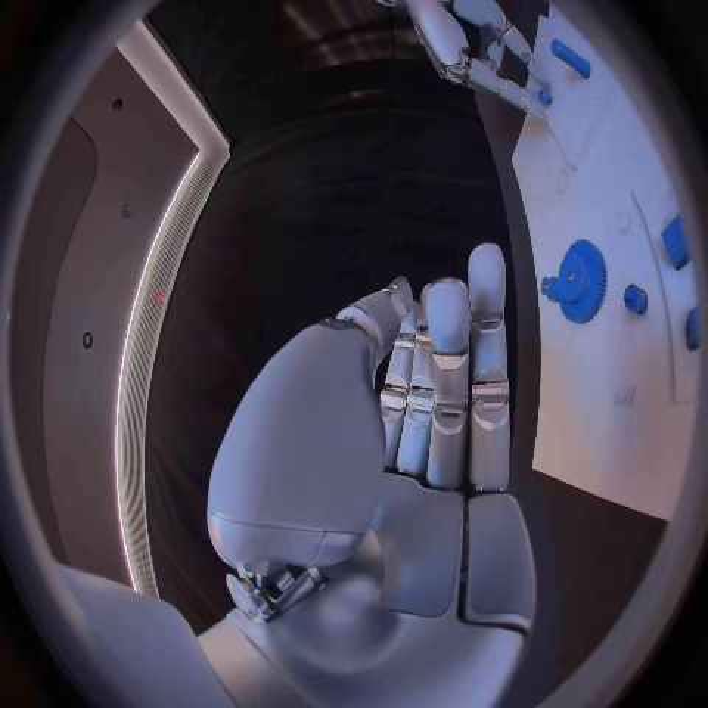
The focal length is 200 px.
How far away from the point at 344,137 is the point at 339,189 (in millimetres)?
300

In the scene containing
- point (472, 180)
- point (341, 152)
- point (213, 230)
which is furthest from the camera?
point (213, 230)

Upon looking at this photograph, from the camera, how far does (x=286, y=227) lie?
28.02 inches

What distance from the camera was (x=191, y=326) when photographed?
804 mm

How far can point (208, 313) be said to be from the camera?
775 millimetres

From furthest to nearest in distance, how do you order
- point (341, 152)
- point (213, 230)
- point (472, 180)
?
1. point (213, 230)
2. point (341, 152)
3. point (472, 180)

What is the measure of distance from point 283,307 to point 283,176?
0.58 m

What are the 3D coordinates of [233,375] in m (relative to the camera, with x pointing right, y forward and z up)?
(-0.468, 0.681, -0.060)

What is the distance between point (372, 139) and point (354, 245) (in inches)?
18.59

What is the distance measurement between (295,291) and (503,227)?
701 millimetres

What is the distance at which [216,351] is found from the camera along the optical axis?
0.72 metres

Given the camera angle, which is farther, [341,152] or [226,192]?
[226,192]

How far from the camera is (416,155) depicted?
1.999 ft

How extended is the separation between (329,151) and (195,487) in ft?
4.46

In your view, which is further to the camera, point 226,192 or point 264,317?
point 226,192

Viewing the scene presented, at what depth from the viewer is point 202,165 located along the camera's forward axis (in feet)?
3.11

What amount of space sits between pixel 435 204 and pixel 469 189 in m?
0.14

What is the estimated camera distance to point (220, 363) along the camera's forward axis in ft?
2.33

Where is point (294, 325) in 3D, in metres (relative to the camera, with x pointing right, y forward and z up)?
(-0.203, 0.629, 0.078)

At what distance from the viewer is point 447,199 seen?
1.811ft

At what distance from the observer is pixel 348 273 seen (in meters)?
0.60

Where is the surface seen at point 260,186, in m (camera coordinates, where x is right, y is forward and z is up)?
(-0.498, 0.828, 0.694)

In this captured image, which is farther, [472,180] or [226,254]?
[226,254]
